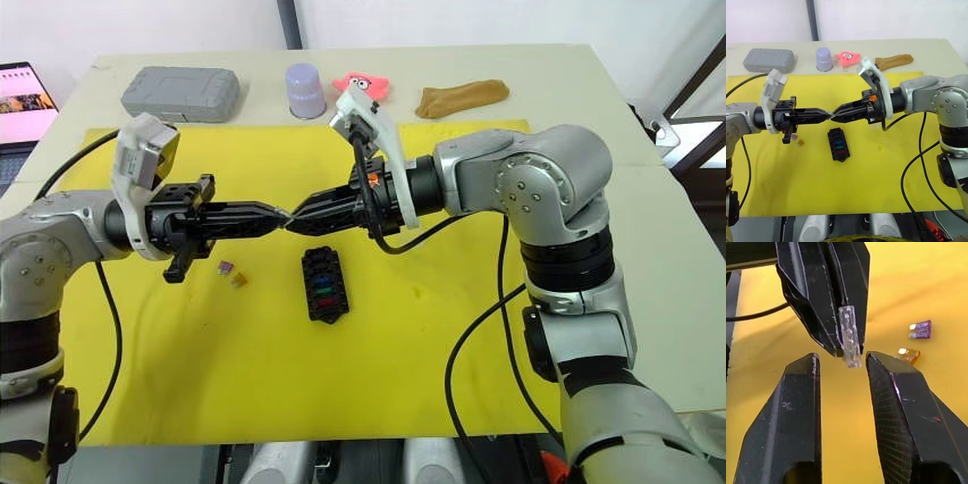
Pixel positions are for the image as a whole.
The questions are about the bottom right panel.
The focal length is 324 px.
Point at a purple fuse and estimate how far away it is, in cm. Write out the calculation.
Pixel: (920, 329)
Endpoints: (909, 329), (931, 329)
Span in pixels = 931 − 909 = 22 px
Actual span ≈ 1.8 cm
Depth = focal length × actual span ÷ span in pixels = 324 × 1.8 ÷ 22 = 26.5 cm
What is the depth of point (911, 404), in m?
0.069
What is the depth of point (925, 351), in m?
0.263
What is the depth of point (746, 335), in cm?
39.7
